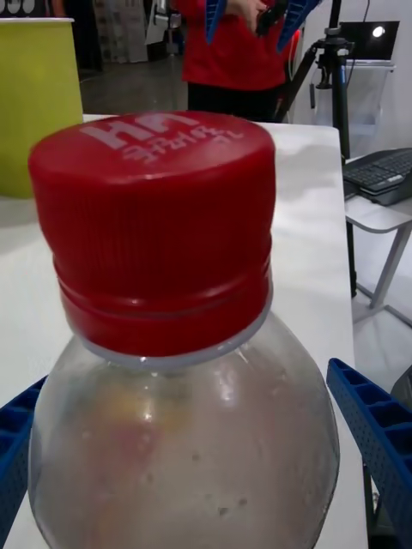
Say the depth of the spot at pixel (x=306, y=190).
Approx. 1.8 ft
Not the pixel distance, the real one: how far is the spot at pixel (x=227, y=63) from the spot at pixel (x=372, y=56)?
Approx. 4.0 ft
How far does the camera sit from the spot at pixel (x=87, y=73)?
Approx. 16.5 ft
